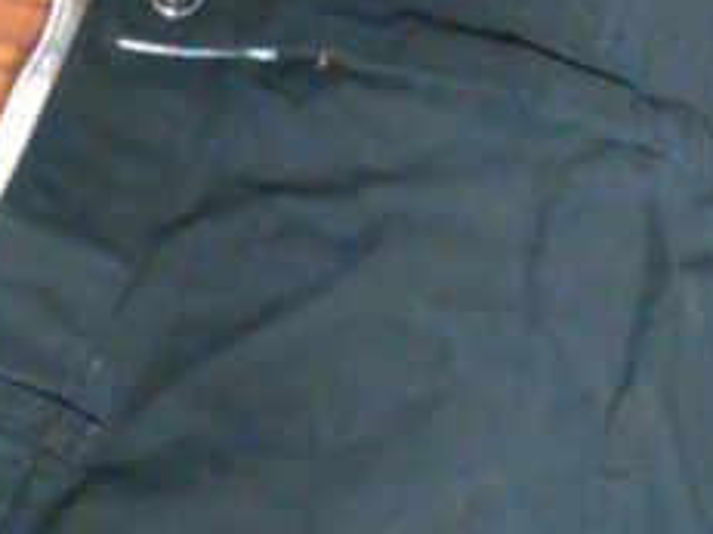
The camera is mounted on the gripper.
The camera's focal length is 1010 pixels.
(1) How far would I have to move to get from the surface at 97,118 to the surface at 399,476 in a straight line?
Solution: 13.7 cm.
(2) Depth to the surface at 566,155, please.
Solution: 31.9 cm.
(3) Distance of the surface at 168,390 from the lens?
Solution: 28.6 cm.
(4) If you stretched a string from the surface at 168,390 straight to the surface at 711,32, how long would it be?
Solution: 21.2 cm.
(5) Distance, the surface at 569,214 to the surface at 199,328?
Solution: 12.2 cm.
